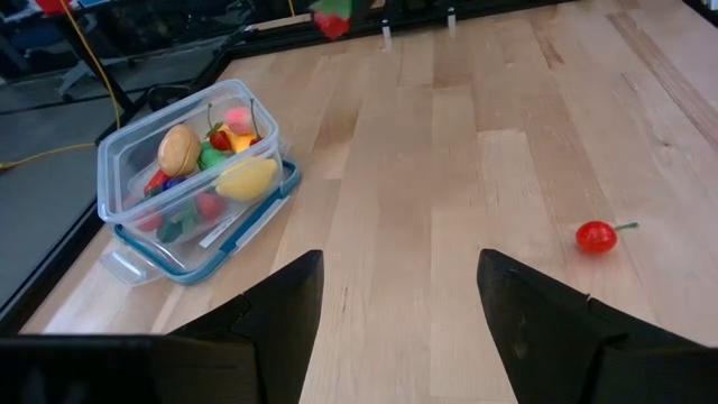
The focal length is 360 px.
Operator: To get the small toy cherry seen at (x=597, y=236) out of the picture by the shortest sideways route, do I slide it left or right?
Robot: Right
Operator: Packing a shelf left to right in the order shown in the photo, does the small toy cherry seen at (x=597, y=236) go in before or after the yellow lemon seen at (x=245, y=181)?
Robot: After
